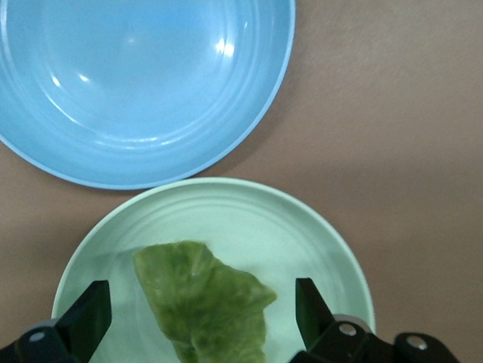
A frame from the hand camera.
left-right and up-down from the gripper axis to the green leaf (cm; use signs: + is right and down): [0.0, 2.9]
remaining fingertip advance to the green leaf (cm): 3.1
